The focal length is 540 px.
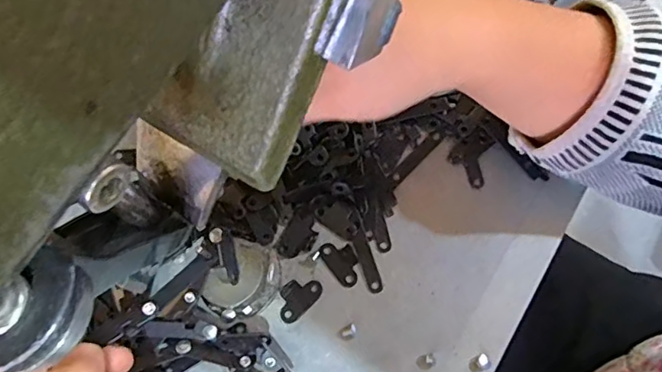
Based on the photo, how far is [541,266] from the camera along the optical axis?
1.007ft

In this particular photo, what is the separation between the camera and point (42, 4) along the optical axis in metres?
0.063

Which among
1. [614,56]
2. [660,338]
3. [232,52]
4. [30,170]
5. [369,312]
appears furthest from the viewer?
[660,338]

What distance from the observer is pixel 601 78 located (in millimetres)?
248

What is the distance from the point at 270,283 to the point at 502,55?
0.580 ft

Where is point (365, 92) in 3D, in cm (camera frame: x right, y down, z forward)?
(1.6, -4.4, 25.7)

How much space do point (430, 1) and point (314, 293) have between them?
0.170m

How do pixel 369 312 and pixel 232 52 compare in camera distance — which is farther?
pixel 369 312

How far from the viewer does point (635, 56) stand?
0.242 meters

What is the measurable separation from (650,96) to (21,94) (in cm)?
25.2

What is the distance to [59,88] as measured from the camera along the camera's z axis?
0.234 ft

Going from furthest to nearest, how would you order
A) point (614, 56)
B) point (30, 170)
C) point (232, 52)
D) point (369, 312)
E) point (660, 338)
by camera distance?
point (660, 338), point (369, 312), point (614, 56), point (232, 52), point (30, 170)

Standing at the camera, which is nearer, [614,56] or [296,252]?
[614,56]

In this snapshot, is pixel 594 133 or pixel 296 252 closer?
pixel 594 133

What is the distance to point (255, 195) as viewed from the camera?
32.8 centimetres

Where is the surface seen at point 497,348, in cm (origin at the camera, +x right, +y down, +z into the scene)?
(9.1, 9.0, 29.7)

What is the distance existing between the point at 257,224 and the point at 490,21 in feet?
0.561

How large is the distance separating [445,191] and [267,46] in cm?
21.4

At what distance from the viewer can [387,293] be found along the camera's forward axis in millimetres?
311

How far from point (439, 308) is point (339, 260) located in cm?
6.3

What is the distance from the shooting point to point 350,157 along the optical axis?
322 millimetres

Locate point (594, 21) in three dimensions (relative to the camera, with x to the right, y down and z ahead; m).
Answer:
(0.126, -0.079, 0.259)

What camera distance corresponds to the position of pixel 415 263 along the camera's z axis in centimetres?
31.5
